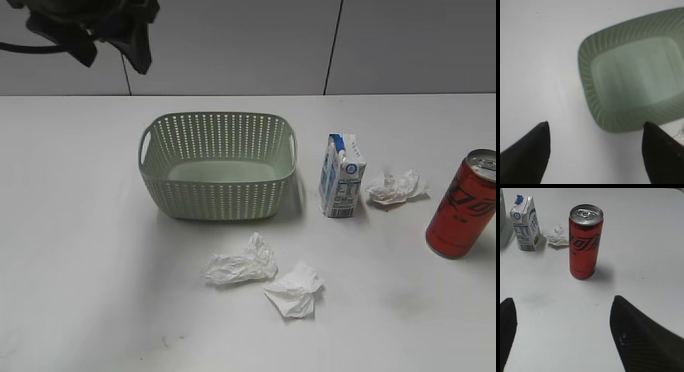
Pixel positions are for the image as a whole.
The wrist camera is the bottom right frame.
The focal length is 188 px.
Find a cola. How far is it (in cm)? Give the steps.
Position in the image: (585, 241)
Endpoints: (568, 242), (599, 242)
Span in the image = 599 - 568 = 31 px
True span ≈ 5.5 cm
Depth = focal length * true span / span in the image = 188 * 5.5 / 31 = 33.4 cm
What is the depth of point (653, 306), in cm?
35.6
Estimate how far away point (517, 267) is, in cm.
42.4
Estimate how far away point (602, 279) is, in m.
0.398
